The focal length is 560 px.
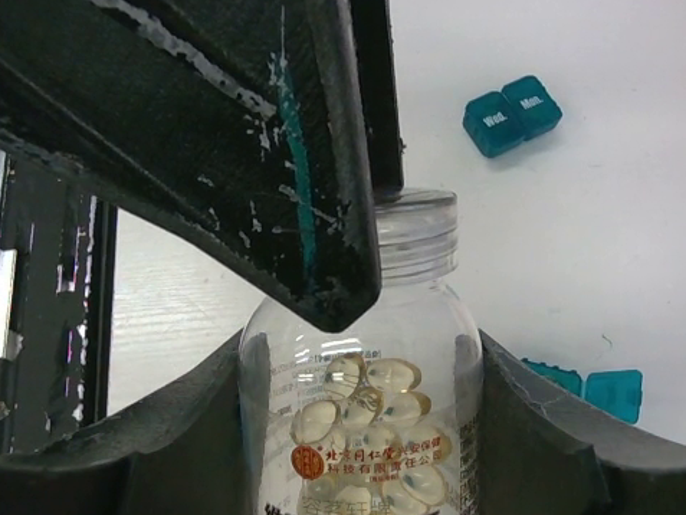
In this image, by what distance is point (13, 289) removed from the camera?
1.171ft

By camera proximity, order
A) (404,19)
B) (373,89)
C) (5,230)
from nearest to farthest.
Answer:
(373,89) < (5,230) < (404,19)

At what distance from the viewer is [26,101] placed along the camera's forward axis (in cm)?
7.4

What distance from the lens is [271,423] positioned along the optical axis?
0.100 m

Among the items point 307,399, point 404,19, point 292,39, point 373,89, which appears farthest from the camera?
point 404,19

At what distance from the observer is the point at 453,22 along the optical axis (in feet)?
1.390

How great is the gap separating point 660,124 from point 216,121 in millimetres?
407

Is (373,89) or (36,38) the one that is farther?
(373,89)

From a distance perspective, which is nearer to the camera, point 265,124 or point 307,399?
point 265,124

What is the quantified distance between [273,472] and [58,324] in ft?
0.977

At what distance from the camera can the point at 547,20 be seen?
42.3 centimetres

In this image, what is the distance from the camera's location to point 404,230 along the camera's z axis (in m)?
0.102

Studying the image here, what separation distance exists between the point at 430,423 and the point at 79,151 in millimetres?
69

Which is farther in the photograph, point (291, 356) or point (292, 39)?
point (291, 356)

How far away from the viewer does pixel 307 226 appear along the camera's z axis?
8.0cm

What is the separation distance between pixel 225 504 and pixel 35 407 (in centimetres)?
28.2

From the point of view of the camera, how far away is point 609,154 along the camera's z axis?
1.256 ft

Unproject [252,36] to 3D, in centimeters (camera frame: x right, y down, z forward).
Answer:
(-1.1, -2.6, 6.7)

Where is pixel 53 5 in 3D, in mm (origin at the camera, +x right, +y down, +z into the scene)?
(-34, -30, 68)

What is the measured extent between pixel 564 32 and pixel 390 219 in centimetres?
39.1

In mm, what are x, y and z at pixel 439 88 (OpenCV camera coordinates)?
(70, -121, 404)

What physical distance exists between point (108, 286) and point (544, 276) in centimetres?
27.6

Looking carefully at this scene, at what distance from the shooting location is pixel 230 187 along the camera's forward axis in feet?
0.256
